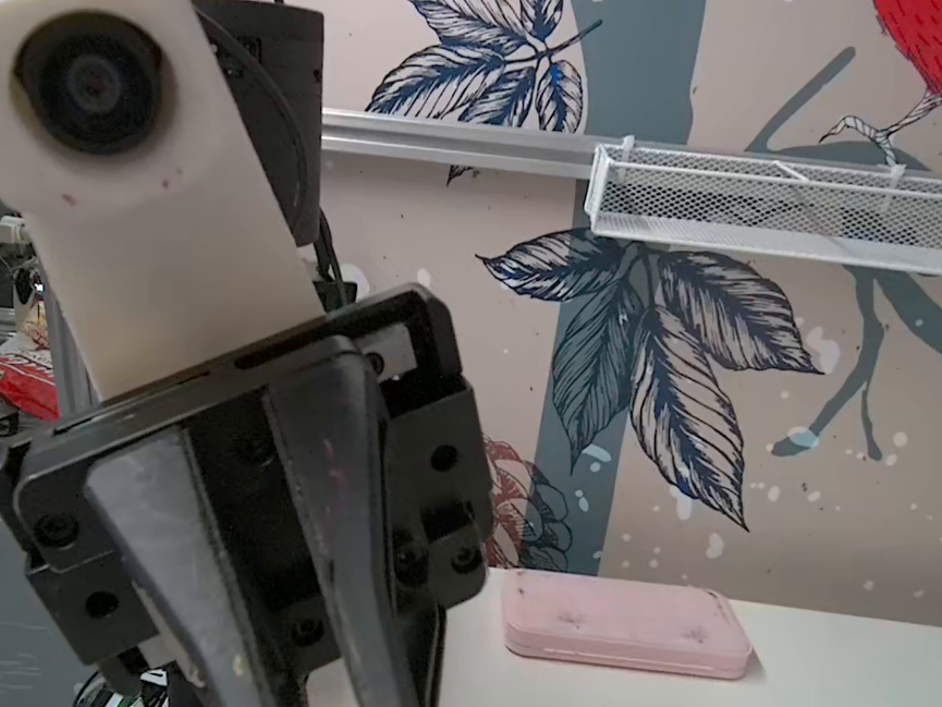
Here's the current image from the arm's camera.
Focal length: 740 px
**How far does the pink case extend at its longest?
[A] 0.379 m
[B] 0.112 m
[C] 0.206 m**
C

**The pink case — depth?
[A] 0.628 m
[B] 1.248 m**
A

